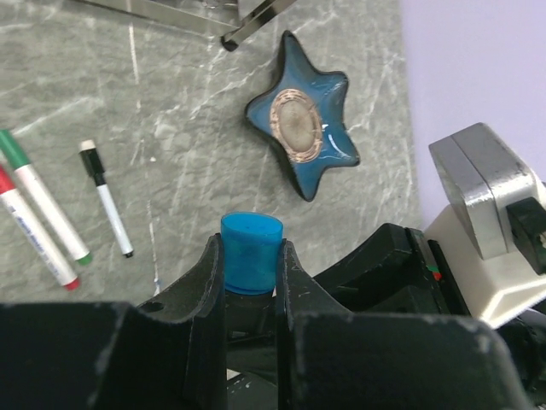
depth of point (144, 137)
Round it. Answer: 34 centimeters
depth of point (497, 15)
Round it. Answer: 64 centimeters
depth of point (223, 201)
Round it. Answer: 39 centimeters
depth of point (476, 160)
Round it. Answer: 12 centimeters
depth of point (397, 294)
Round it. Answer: 14 centimeters
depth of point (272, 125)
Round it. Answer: 44 centimeters
